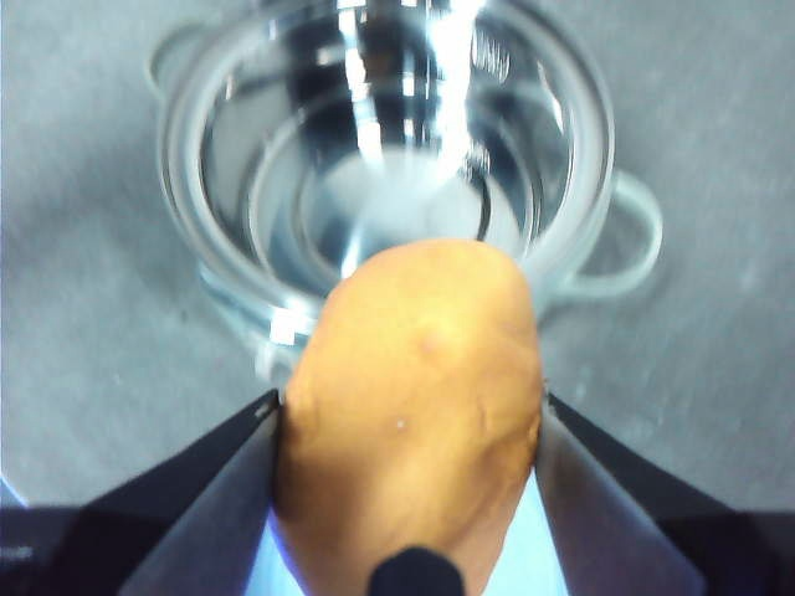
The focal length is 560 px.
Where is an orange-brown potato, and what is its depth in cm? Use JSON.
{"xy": [413, 410], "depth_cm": 10.3}
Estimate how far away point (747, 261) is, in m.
0.41
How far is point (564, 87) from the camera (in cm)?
30.7
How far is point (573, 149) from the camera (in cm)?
29.8
